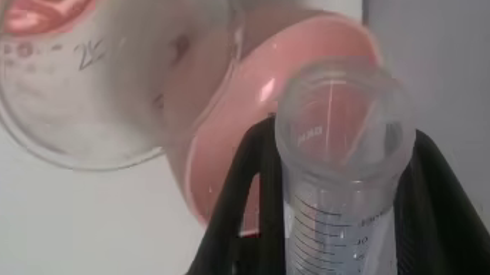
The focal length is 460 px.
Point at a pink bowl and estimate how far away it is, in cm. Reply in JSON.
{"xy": [292, 29], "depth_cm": 22.0}
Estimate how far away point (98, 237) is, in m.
0.314
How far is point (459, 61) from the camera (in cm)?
33.2
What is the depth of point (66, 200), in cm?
27.9
